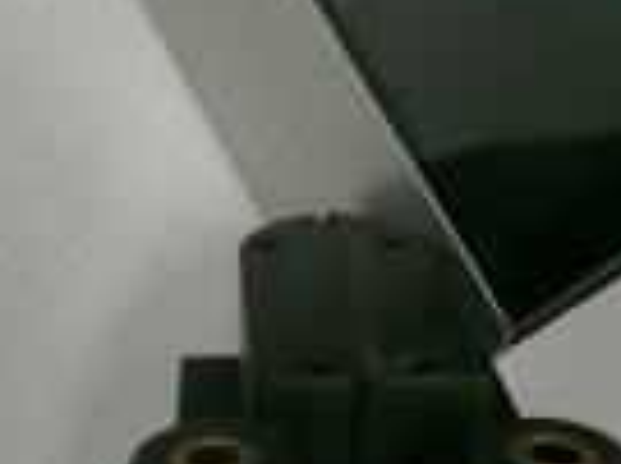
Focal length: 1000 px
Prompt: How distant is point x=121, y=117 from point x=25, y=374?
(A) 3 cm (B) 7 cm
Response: A

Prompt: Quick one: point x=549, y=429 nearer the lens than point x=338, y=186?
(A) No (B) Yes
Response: B

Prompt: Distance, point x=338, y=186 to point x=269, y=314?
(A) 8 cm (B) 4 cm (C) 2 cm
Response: C

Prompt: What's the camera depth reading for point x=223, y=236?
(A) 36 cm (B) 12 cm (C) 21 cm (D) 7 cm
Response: B

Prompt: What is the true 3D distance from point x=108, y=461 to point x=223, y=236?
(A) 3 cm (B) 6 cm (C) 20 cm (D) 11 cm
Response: A

